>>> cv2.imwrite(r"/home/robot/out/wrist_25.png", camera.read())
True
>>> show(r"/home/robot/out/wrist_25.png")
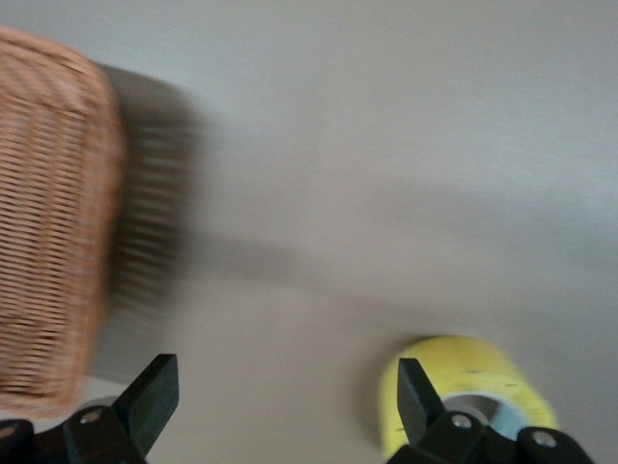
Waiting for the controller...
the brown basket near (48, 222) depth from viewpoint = 26.4 cm
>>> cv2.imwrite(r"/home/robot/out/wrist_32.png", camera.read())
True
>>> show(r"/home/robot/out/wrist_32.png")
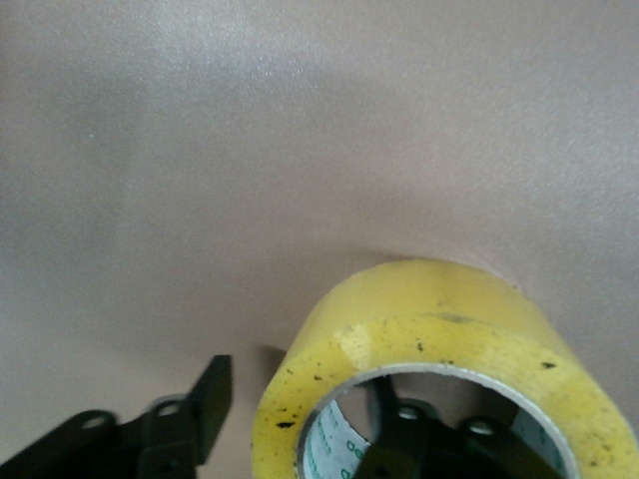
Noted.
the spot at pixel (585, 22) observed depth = 11.1 cm
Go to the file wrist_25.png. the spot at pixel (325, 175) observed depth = 26.4 cm
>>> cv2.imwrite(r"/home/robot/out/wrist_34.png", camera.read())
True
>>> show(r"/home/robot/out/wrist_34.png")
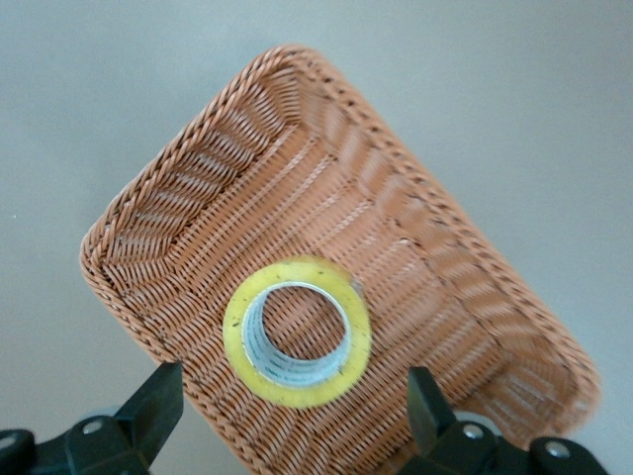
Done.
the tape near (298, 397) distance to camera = 29.2 cm
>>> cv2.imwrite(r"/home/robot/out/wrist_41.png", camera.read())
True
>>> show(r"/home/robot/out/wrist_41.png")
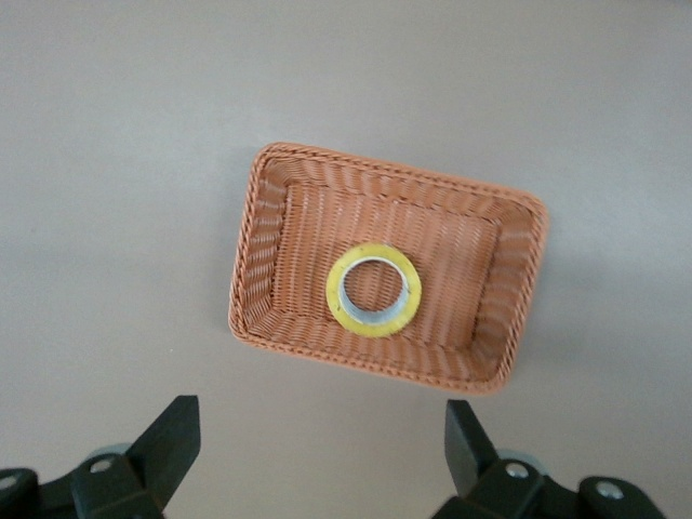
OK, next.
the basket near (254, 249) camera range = 50.8 cm
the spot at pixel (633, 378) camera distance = 55.0 cm
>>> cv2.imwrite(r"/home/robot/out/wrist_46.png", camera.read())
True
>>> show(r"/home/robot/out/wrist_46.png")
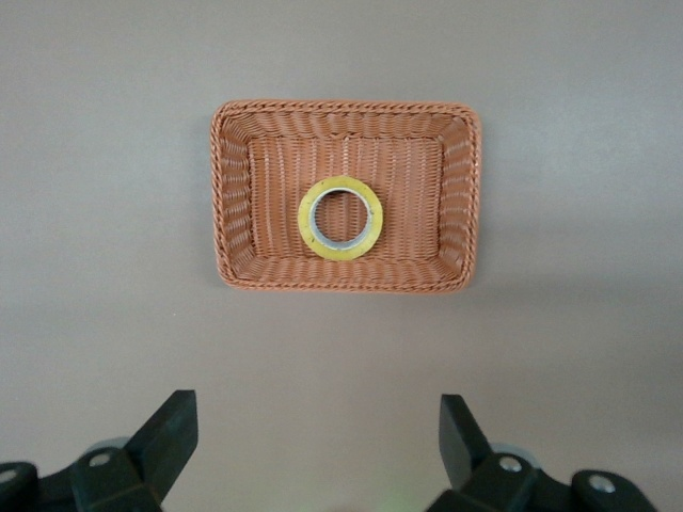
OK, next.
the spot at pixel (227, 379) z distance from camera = 64.8 cm
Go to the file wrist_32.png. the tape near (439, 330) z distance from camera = 8.9 cm
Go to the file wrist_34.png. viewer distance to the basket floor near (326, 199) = 32.7 cm
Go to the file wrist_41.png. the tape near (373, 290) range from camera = 55.0 cm
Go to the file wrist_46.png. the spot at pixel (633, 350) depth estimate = 63.0 cm
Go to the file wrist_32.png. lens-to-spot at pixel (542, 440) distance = 11.1 cm
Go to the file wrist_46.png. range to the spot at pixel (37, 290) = 62.9 cm
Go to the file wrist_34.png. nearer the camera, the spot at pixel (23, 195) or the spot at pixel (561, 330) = the spot at pixel (561, 330)
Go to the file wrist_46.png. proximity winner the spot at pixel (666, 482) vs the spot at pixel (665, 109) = the spot at pixel (665, 109)
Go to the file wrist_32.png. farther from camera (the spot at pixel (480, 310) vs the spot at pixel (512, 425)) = the spot at pixel (512, 425)
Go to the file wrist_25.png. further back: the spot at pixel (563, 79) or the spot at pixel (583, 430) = the spot at pixel (583, 430)
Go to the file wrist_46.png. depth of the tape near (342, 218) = 59.9 cm
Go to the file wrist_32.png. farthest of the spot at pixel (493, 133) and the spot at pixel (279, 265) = the spot at pixel (279, 265)
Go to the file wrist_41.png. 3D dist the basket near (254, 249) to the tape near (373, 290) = 16.1 cm
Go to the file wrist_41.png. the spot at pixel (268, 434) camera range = 58.9 cm
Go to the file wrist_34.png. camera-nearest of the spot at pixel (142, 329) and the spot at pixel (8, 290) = the spot at pixel (142, 329)
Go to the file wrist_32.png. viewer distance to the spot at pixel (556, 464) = 10.1 cm
